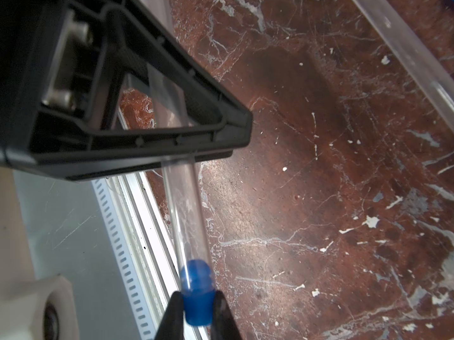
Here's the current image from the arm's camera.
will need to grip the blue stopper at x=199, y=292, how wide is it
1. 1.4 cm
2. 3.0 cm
1
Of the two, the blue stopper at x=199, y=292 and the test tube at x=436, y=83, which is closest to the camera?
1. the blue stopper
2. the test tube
1
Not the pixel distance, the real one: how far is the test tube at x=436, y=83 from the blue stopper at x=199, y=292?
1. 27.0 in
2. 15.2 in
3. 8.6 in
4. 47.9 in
3
